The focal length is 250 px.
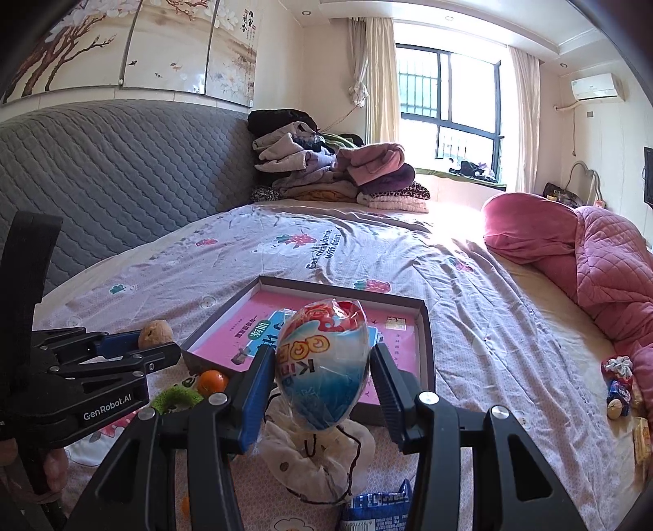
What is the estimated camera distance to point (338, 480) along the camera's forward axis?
0.143m

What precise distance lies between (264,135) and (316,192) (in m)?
0.534

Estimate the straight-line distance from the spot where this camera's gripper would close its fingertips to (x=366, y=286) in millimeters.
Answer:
385

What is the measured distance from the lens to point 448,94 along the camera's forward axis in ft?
7.806

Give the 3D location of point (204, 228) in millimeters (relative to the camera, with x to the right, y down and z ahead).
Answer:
(-416, -201, 788)

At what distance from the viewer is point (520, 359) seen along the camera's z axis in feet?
0.938

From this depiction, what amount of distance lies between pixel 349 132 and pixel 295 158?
1.621 metres

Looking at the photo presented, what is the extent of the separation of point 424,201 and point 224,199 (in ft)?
3.423

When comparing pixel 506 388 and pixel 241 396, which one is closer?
pixel 241 396

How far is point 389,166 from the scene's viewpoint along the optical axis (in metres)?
1.118

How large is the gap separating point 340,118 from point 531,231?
2484mm

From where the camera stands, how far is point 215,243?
2.196ft

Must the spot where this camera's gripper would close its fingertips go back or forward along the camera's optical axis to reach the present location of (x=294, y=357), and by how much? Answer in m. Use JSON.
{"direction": "back", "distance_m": 0.022}

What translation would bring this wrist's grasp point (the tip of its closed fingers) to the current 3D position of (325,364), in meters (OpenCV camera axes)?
(-0.001, -0.003, -0.026)

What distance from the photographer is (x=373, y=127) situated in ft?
7.343

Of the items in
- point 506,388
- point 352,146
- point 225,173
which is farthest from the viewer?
point 352,146

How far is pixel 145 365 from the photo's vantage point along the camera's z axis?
132mm

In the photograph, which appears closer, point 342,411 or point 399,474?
point 342,411

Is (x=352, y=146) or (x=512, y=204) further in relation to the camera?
(x=352, y=146)

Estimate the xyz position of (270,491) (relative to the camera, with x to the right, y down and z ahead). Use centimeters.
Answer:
(-4.6, 17.6, 15.7)

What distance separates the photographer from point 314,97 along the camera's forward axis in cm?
228.2

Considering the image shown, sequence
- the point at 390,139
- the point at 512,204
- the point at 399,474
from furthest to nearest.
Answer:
the point at 390,139 > the point at 512,204 > the point at 399,474

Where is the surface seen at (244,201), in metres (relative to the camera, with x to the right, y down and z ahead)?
(-0.451, -0.476, 1.311)

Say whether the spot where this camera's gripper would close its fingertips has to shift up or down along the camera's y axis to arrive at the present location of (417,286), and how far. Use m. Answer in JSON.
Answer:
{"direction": "up", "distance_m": 0.035}

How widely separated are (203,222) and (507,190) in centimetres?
302.4

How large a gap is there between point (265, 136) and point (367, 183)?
703 millimetres

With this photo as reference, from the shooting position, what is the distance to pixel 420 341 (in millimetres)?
337
